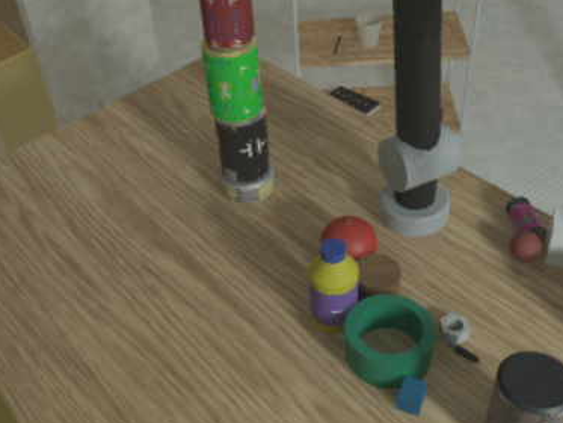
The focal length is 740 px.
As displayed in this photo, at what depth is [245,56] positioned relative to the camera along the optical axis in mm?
951

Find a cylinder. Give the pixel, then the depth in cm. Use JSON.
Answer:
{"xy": [378, 275], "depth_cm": 92.4}

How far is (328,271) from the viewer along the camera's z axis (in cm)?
86.1

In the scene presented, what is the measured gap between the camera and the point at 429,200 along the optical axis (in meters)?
1.024

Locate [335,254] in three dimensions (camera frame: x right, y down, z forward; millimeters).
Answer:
(62, 49, 850)

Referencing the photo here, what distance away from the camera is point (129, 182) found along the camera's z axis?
3.822 feet

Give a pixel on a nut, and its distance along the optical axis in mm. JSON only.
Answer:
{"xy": [455, 322], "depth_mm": 914}

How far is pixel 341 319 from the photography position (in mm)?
903

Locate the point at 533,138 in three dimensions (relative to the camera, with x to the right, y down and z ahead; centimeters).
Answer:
(87.6, -25.5, 263.7)

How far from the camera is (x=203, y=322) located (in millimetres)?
945

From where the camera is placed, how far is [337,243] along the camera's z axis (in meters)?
0.863

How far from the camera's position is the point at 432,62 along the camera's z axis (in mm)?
898

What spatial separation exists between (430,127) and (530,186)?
1.626 m
